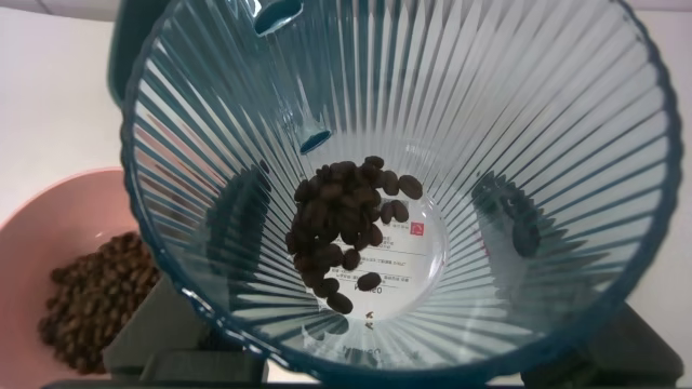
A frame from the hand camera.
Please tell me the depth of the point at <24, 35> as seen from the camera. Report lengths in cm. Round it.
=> approximately 39 cm
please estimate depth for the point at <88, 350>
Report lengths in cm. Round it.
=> approximately 23 cm
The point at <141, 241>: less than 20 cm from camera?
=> no
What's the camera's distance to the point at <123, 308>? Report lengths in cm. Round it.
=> approximately 24 cm
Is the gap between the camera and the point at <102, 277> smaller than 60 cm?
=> yes
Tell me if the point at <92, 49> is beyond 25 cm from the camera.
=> yes
